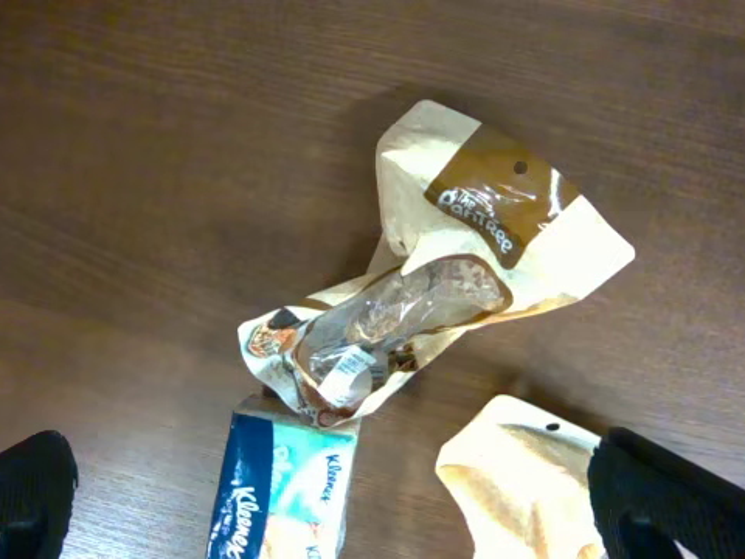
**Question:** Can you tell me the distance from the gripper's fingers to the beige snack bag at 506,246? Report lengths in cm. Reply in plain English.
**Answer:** Distance from the fingertips to the beige snack bag at 506,246: 23 cm.

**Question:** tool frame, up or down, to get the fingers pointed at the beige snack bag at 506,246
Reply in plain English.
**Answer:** Go down.

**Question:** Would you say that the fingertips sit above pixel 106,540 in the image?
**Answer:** Yes.

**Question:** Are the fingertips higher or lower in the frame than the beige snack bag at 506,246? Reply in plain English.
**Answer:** In the frame, the fingertips appear lower than the beige snack bag at 506,246.

